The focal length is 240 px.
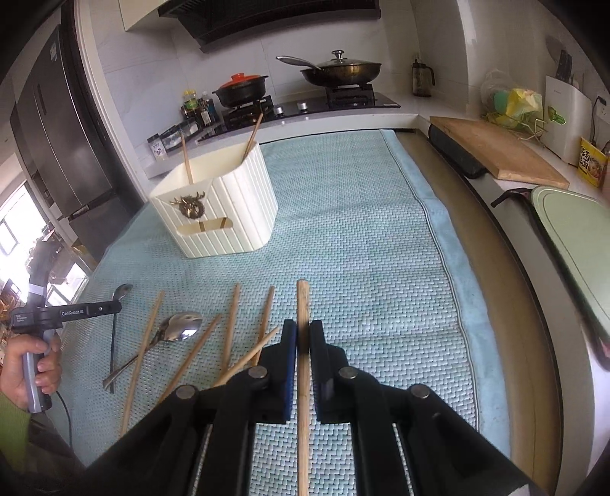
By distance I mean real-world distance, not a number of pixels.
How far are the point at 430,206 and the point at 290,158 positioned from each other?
377 mm

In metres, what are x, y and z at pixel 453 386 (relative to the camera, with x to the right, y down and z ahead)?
(0.139, 0.112, 0.160)

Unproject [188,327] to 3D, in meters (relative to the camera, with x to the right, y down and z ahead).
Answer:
(-0.142, 0.080, 0.264)

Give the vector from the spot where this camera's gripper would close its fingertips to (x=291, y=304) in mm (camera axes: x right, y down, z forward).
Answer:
(-13, 9, 135)

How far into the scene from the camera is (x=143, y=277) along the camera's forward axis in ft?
1.19

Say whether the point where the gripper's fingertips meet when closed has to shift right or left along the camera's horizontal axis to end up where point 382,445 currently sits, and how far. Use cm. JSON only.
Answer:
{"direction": "right", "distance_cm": 1.8}

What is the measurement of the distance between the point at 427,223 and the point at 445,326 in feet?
0.53

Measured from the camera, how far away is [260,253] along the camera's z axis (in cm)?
34.0

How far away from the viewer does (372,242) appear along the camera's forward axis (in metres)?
0.30

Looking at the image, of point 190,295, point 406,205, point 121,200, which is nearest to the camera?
point 190,295

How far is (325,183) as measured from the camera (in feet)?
1.43

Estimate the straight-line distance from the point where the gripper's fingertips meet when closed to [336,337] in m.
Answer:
0.11

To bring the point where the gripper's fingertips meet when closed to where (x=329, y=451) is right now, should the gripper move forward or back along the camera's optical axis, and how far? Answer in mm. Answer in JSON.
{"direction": "forward", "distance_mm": 21}

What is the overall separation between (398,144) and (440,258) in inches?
15.67

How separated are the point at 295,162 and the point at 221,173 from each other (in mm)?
226

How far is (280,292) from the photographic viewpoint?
0.909 ft

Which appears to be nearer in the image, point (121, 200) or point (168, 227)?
point (168, 227)

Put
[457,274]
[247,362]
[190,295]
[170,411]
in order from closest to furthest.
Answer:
[170,411], [247,362], [457,274], [190,295]

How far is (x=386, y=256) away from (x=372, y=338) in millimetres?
112

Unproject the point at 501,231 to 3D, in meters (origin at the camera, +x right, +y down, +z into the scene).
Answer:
(0.305, -0.049, 0.257)

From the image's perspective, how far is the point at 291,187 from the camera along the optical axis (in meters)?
0.45

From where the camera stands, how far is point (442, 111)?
53.5 cm

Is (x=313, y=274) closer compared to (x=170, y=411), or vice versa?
(x=170, y=411)

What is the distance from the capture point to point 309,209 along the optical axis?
383 mm

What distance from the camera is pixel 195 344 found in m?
0.25

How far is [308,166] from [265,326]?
393mm

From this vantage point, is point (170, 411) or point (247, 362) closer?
point (170, 411)
